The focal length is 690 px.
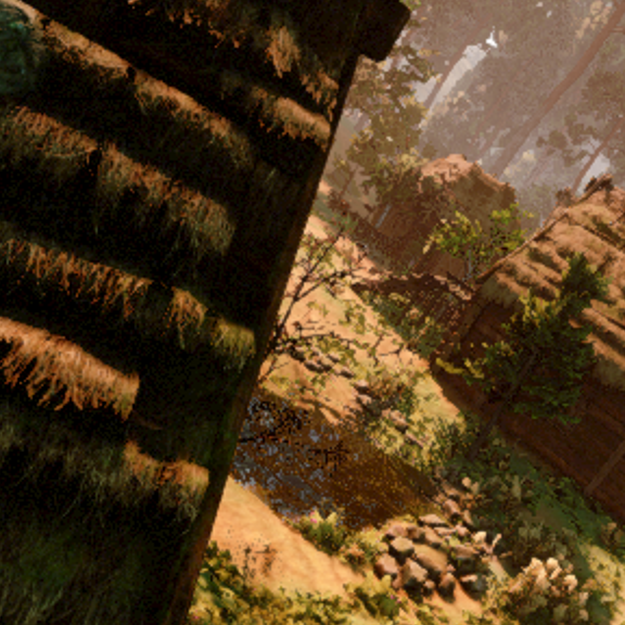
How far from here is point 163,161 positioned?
17.2 feet

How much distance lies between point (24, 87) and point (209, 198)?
1421 mm

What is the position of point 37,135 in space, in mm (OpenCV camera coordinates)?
(-1831, -1181, 4762)

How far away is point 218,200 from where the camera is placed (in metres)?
5.29

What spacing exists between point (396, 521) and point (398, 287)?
501 inches

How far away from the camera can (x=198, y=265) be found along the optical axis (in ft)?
17.1

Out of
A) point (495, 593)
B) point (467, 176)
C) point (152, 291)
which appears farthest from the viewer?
point (467, 176)

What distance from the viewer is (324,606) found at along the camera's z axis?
10.9 meters

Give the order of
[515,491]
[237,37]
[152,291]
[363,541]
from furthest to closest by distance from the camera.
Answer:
[515,491] → [363,541] → [237,37] → [152,291]

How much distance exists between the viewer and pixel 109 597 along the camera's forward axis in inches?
165

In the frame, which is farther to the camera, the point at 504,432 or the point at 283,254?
the point at 504,432

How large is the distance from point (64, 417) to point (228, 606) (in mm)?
6669

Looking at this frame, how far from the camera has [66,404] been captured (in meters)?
4.41

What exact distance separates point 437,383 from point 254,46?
55.7 feet

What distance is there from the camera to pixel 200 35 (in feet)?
19.1

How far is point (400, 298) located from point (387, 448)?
37.9 ft

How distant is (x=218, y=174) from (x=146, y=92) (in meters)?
0.78

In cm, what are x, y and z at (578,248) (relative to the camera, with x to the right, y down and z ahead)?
(833, -198, 2138)

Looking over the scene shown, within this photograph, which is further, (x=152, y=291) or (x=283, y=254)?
(x=283, y=254)

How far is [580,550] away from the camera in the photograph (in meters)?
16.8

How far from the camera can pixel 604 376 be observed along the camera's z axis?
1891 cm

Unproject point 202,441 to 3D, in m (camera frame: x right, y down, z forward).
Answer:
(-0.74, 0.89, 4.76)
